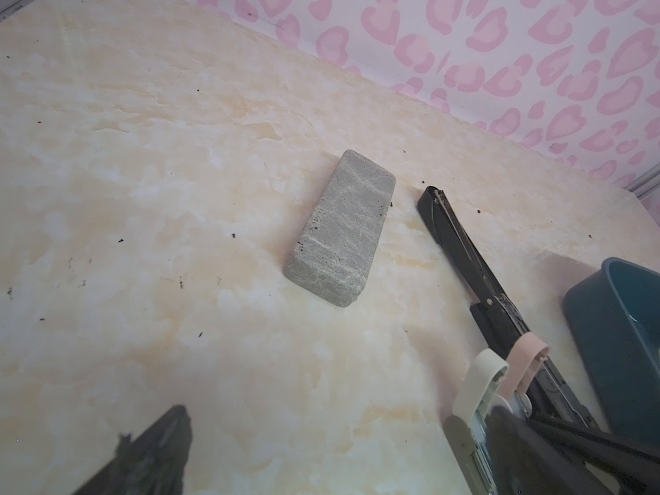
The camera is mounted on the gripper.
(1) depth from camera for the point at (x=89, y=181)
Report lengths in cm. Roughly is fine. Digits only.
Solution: 25
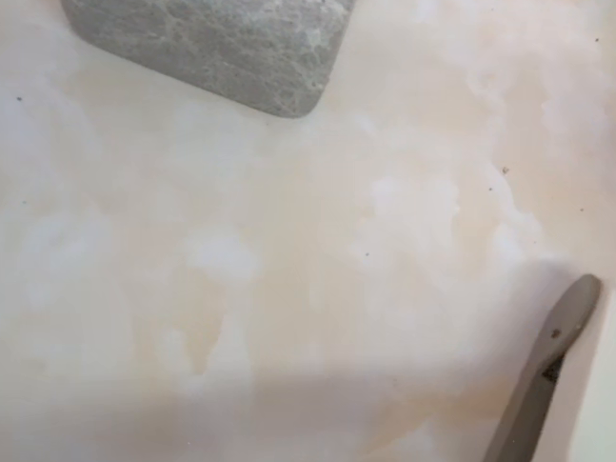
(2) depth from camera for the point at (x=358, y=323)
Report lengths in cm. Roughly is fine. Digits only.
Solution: 17
